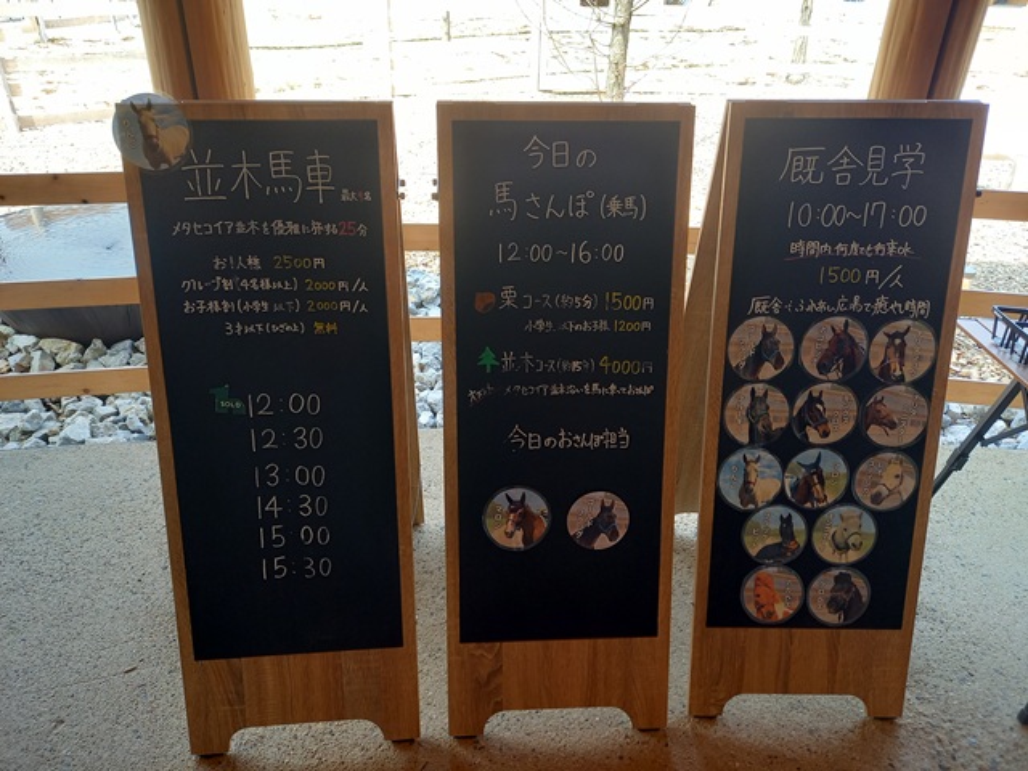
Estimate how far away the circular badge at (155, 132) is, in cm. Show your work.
Endpoints: (112, 132), (190, 132)
Physical size ≈ 13.1 cm
Size in the image = 190 - 112 = 78 px
Focal length ≈ 740 px
Depth = focal length * physical size / size in the image = 740 * 13.1 / 78 = 124.3 cm
